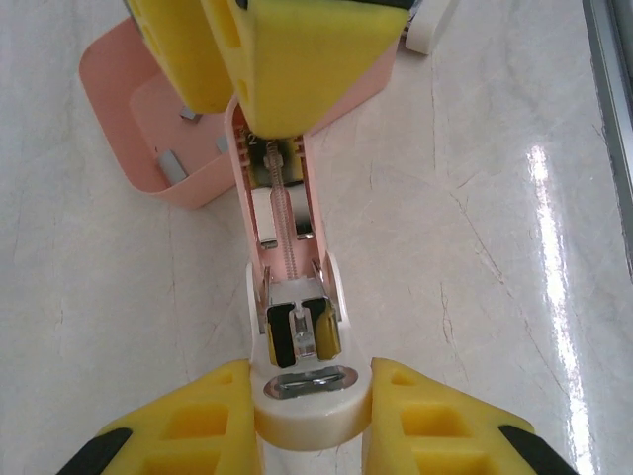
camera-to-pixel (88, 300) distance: 251mm.
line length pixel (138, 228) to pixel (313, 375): 214mm.
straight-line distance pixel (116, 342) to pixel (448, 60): 276mm.
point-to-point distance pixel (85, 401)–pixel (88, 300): 62mm.
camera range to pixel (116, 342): 239mm.
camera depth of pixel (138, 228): 259mm.
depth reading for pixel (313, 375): 82mm.
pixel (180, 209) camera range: 257mm.
